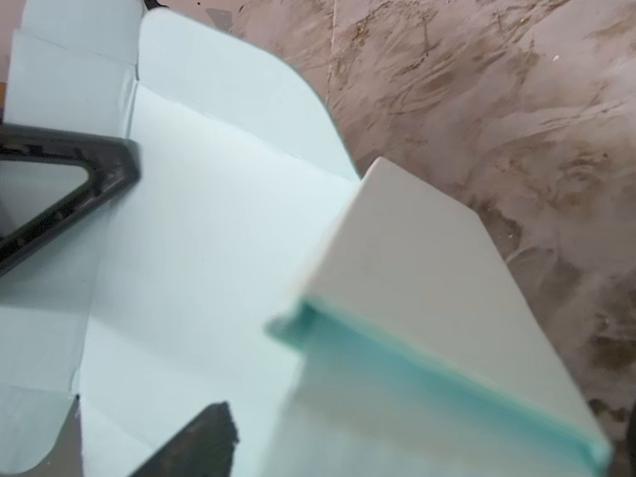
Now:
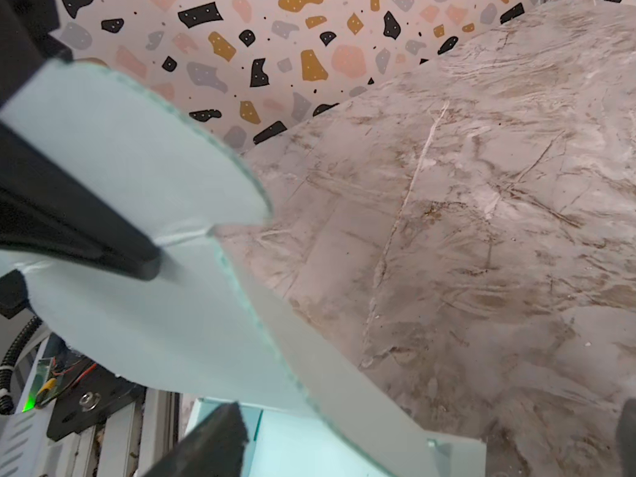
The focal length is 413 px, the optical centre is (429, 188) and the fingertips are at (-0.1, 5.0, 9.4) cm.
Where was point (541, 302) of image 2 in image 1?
[493, 47]
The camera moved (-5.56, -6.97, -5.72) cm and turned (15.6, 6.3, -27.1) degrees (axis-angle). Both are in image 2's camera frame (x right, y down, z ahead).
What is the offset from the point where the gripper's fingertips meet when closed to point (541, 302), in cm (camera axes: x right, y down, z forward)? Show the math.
Match in image 1: (493, 47)
Lens distortion: small, but non-square pixels can throw off triangulation
Depth ~ 29.5 cm
Right of the camera ~ 8.0 cm
Down from the camera ~ 7.7 cm
From the fingertips = (right, down, depth) - fingertips = (8.0, 7.7, 29.5) - (-0.1, 5.0, 9.4) = (8.1, 2.7, 20.1) cm
Would closing now pinch that exact spot? no
